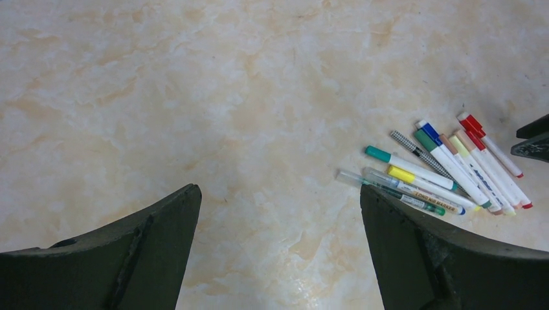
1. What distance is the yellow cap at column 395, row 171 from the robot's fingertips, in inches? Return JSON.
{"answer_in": 9.7}
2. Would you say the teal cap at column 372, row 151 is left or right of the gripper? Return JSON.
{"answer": "right"}
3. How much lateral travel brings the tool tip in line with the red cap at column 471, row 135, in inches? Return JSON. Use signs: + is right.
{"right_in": 10.1}
